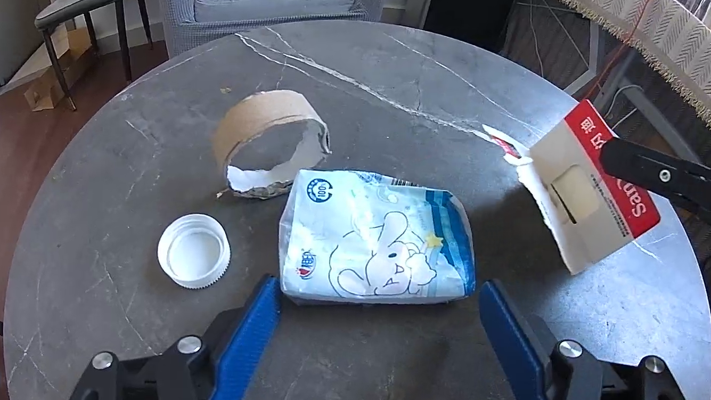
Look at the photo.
(1) To reach the carton located at (x=588, y=189), which way would the tissue pack need to slide across the image, right or left?
Solution: right
(2) From what you can see, is the tissue pack narrow enough to fit between fingers opened to 42 millimeters? True or false?
Solution: false
